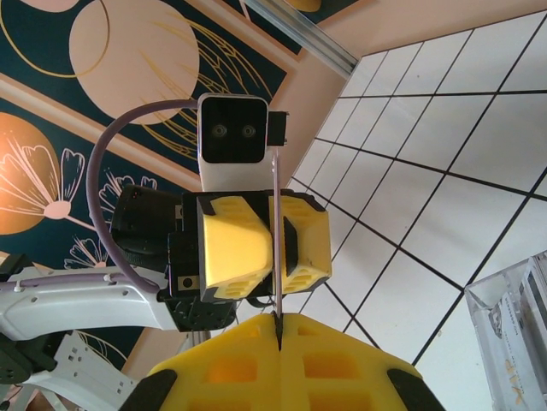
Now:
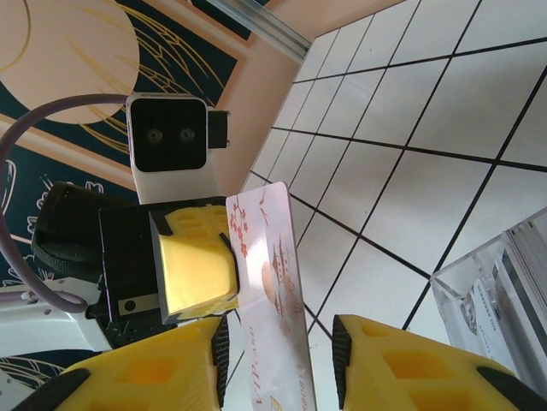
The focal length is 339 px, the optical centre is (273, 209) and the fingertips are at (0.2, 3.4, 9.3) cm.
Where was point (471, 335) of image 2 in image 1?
[496, 338]
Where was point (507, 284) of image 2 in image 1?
[531, 300]
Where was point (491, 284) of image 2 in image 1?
[517, 298]
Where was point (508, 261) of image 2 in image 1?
[533, 282]
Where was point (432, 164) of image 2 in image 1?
[471, 191]
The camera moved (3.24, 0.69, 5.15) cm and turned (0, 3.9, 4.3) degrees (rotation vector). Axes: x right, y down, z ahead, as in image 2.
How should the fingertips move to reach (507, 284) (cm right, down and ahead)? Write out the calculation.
In image 1: (531, 300)
Lens distortion: small
With the camera's turn undone = (531, 300) rotated by (0, -3.9, -4.3) degrees = (502, 278)
Parallax in y = 278 - 284 = -6 px, too small to triangulate
Depth ≈ 16.1 cm
Right of the camera ≈ 11.3 cm
Down from the camera ≈ 3.6 cm
Offset = (right, down, depth) - fingertips = (11.3, 3.6, 16.1) - (0.2, 3.4, 9.3) = (11.1, 0.2, 6.8) cm
Between the fingers? no
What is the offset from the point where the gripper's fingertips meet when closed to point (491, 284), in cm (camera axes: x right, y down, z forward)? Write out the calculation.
In image 1: (517, 298)
Lens distortion: small
With the camera's turn undone = (517, 298) rotated by (0, -3.9, -4.3) degrees = (489, 277)
Parallax in y = 277 - 284 = -7 px, too small to triangulate
Depth ≈ 17.4 cm
Right of the camera ≈ 11.4 cm
Down from the camera ≈ 3.9 cm
Offset = (right, down, depth) - fingertips = (11.4, 3.9, 17.4) - (0.2, 3.4, 9.3) = (11.2, 0.5, 8.1) cm
Between the fingers? no
